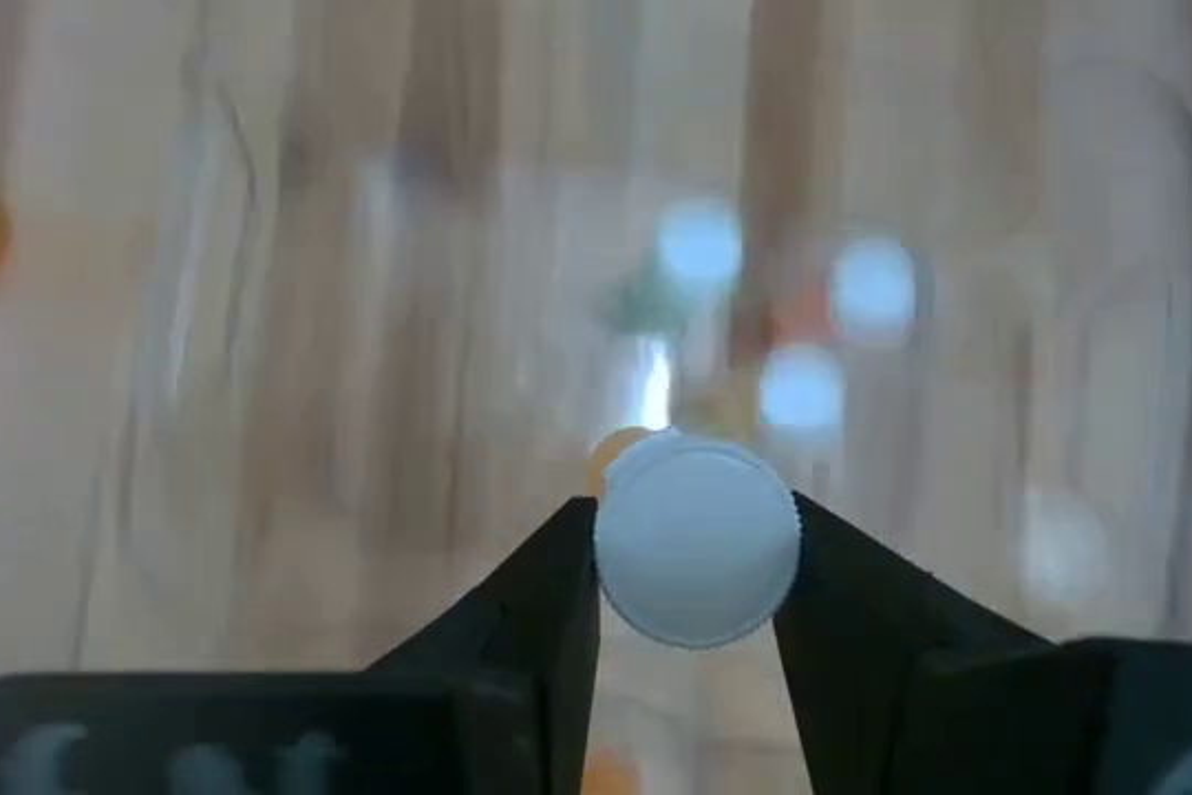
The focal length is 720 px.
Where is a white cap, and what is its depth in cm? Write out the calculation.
Position in the image: (698, 515)
Edges: (676, 643), (717, 441)
Apparent size = √((717 - 676)² + (643 - 441)²) = 206 px
Actual size ≈ 2.7 cm
Depth = focal length · actual size / apparent size = 720 · 2.7 / 206 = 9.4 cm
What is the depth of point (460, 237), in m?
0.269
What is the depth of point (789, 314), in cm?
28.7
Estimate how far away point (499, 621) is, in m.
0.068
